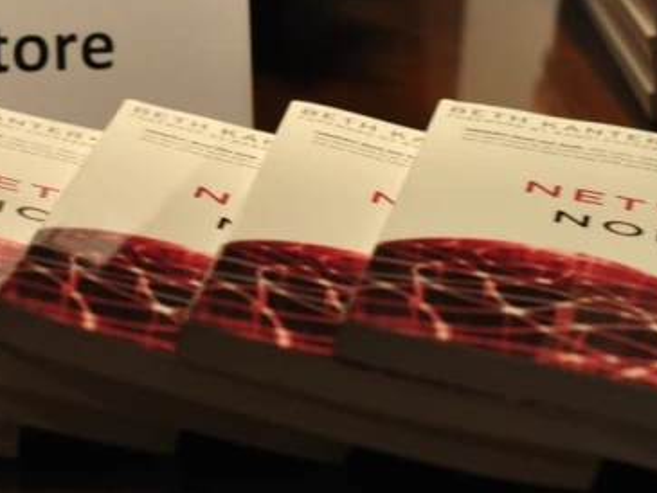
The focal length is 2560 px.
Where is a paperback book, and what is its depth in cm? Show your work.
Location: (314, 290)
Edges: (256, 186), (522, 481)
Size in the image = √((522 − 256)² + (481 − 186)²) = 397 px
Actual size ≈ 12.6 cm
Distance = focal length × actual size ÷ size in the image = 2560 × 12.6 ÷ 397 = 81.2 cm
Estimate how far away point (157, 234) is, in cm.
85.6
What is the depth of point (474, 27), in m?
1.201
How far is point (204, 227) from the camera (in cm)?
86.4
